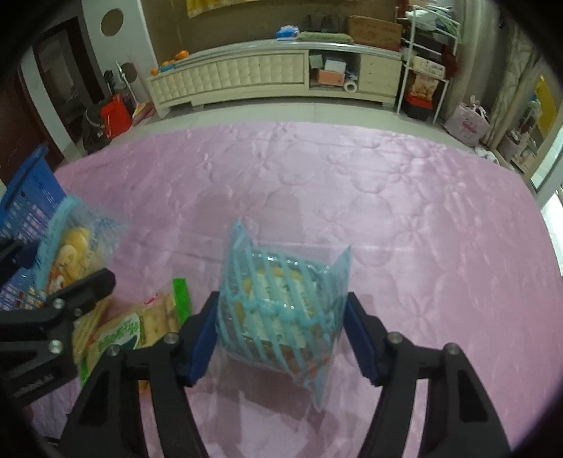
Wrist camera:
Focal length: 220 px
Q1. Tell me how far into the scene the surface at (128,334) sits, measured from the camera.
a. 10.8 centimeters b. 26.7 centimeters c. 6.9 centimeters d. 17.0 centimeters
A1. a

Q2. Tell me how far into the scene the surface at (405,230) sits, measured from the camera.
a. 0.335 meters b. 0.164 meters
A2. b

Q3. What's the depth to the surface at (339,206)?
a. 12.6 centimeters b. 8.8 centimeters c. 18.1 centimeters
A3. c

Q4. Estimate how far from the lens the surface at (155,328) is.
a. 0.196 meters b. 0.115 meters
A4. b

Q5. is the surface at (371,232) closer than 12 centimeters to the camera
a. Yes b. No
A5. b

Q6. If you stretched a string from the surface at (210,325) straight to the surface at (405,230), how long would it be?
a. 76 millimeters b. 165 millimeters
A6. b

